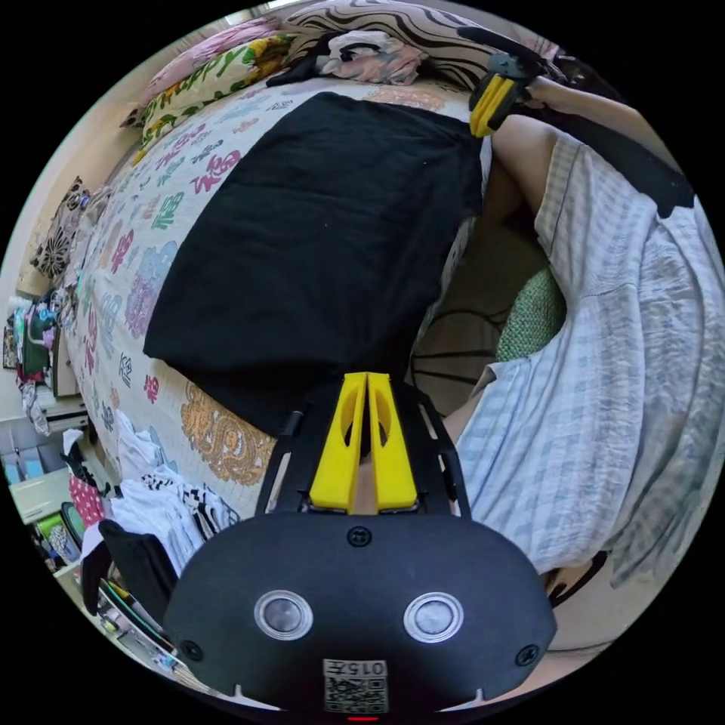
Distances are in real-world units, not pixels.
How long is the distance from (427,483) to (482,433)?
164mm

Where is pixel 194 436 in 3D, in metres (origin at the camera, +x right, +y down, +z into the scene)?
(-0.252, 0.098, 0.242)

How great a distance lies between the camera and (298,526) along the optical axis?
0.153 ft

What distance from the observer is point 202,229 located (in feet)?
0.741

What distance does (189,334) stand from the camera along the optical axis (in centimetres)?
21.4

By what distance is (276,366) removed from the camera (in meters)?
0.215

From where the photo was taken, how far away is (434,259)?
0.237 m

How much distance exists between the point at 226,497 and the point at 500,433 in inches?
14.32

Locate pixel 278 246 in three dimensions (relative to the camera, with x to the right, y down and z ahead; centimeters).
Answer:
(-10.6, -14.9, 21.9)

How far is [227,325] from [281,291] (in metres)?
0.077

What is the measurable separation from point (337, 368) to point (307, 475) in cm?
15.7

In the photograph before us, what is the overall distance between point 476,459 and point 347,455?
0.552 feet

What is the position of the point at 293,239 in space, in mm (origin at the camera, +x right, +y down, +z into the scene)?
(-87, -157, 219)

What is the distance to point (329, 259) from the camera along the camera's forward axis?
0.218m

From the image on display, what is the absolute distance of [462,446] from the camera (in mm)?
199

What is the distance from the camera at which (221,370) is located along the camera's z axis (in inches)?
8.45

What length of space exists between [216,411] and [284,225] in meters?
0.259

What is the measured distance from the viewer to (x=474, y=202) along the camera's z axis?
0.774 feet
